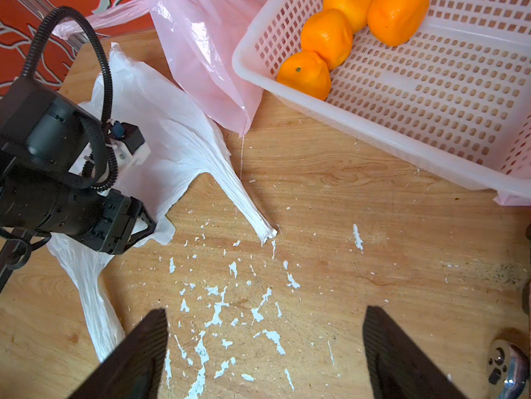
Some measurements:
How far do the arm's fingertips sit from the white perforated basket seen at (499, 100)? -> 378 mm in a straight line.
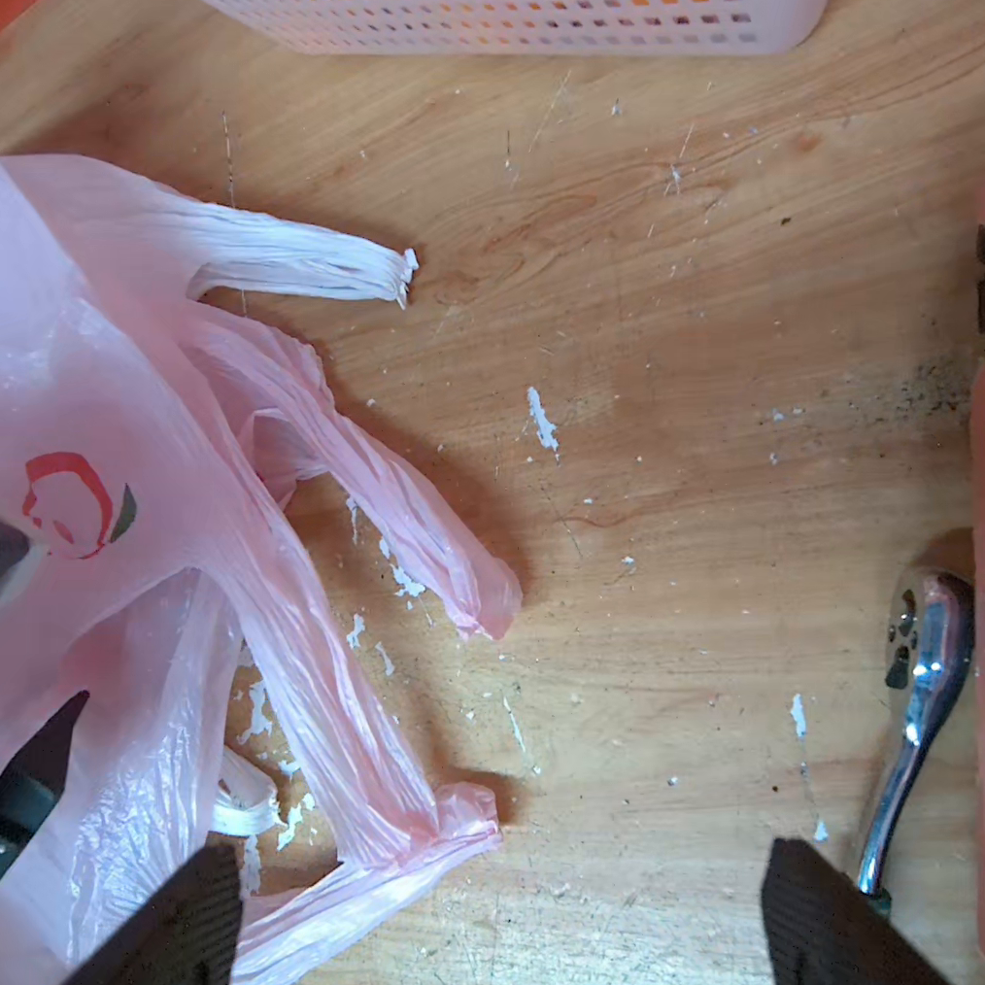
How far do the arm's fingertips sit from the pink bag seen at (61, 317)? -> 291 mm in a straight line.
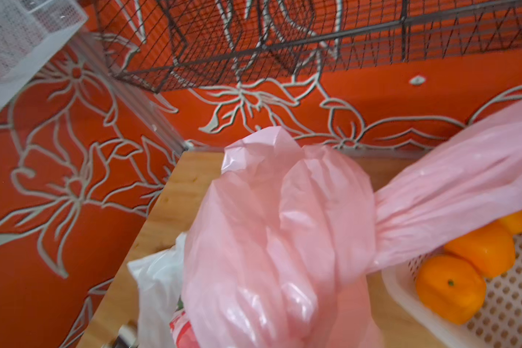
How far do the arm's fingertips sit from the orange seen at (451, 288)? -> 298 mm in a straight line.
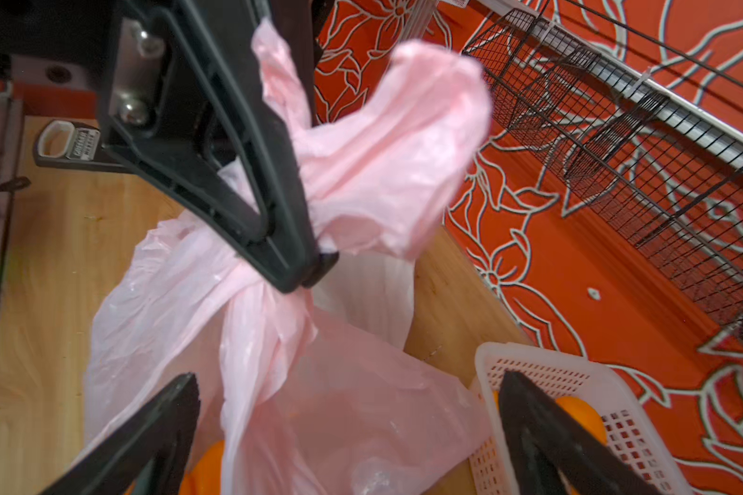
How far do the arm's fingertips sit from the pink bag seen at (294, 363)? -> 27 mm in a straight line.
